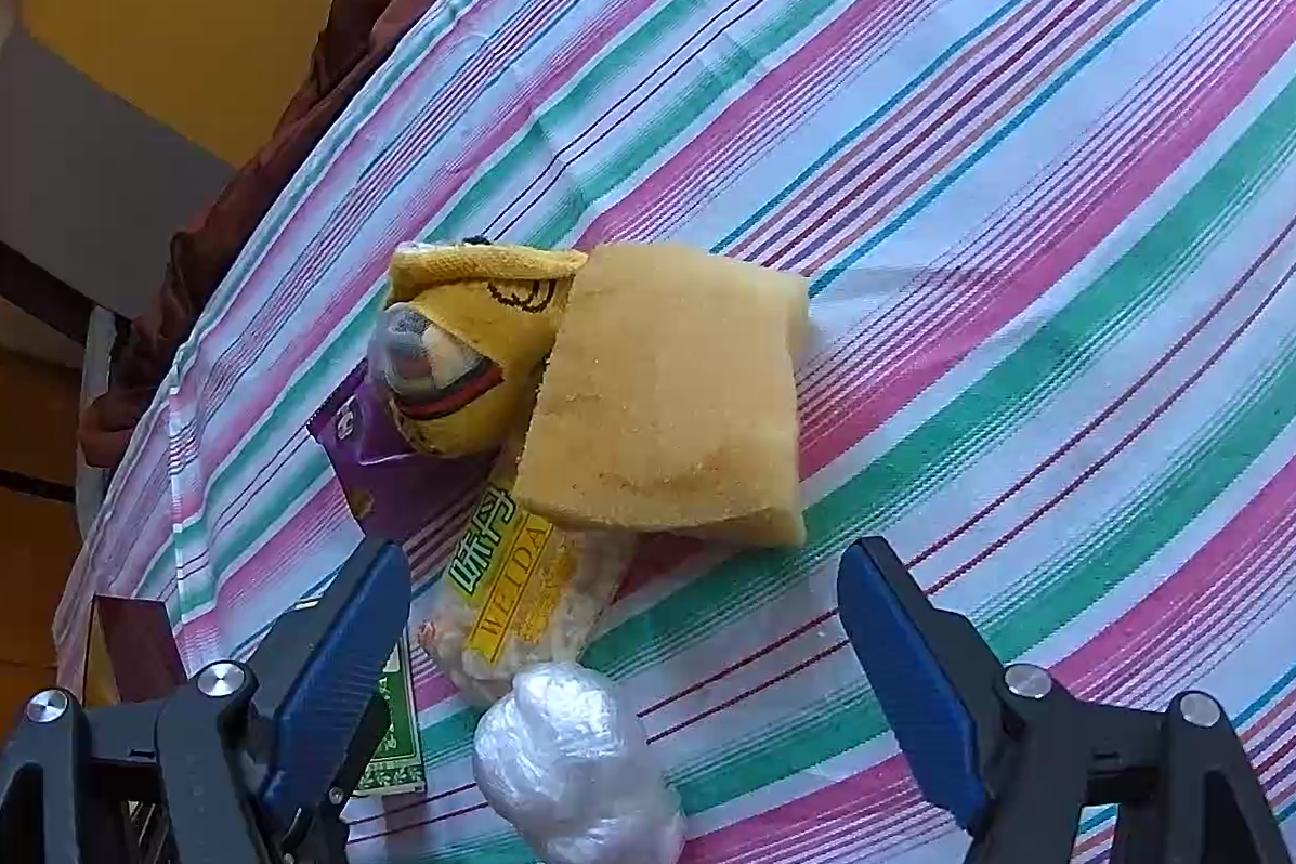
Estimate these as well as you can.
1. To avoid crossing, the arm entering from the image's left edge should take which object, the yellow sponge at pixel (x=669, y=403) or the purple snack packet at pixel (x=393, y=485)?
the purple snack packet
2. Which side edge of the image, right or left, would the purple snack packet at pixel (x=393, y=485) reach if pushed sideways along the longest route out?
right
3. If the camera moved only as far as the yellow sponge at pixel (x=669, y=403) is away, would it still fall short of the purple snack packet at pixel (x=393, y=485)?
yes
